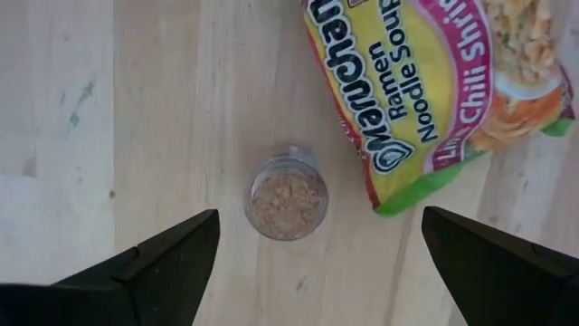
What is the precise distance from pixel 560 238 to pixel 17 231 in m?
0.358

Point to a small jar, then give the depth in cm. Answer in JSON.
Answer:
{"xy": [287, 192], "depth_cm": 12.6}

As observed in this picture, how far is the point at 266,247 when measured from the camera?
0.193 metres

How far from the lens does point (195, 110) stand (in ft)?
0.566

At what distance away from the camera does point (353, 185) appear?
0.185m

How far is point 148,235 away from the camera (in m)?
0.190

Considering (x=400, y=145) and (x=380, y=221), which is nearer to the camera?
(x=400, y=145)

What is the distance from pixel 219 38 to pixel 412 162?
0.125 m

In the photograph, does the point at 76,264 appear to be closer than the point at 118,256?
No

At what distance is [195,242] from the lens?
3.41 inches

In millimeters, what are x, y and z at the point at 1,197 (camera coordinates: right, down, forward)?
(-182, 20, 182)

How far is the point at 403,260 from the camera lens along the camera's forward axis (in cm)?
19.7

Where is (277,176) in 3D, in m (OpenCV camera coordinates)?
(-0.006, 0.004, 0.125)

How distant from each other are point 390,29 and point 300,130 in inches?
2.93

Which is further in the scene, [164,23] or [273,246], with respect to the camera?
[273,246]

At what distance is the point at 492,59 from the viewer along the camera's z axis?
0.125 meters

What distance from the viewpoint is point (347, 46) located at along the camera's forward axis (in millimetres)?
127

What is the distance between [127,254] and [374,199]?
0.425ft
